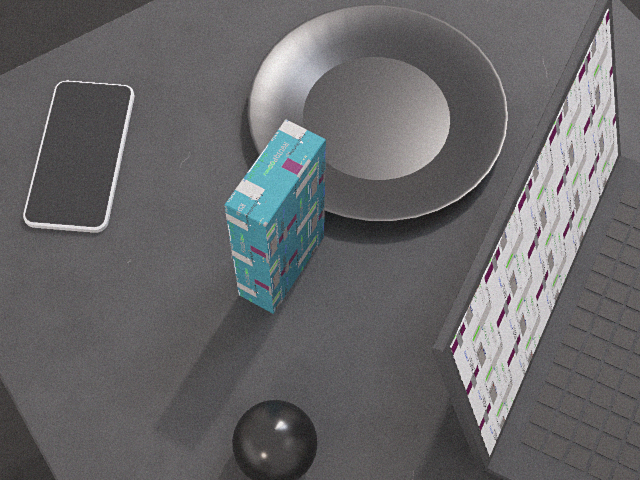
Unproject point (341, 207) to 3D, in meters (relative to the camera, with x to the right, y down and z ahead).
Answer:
(0.019, -0.029, 0.913)

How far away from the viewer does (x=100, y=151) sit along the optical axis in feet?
3.118

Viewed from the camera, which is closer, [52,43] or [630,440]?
[630,440]

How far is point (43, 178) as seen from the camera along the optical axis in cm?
93.7

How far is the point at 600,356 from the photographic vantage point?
2.809 ft

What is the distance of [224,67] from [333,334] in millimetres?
300

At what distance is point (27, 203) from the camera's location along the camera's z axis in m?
0.925

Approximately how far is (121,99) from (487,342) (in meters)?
0.446

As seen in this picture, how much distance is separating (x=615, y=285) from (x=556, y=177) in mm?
156

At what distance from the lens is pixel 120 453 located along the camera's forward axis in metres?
0.830

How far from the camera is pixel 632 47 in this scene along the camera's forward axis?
1.018 meters

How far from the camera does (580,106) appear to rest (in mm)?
791

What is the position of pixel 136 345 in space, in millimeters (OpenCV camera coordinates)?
(-157, 90, 872)

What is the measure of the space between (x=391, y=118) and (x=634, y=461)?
379 millimetres

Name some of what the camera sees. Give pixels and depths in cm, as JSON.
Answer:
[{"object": "ball", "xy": [274, 441], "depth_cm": 76.8}, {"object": "box", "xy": [278, 215], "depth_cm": 75.6}]

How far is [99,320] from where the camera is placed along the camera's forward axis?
2.895ft

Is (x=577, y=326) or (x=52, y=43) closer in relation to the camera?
(x=577, y=326)
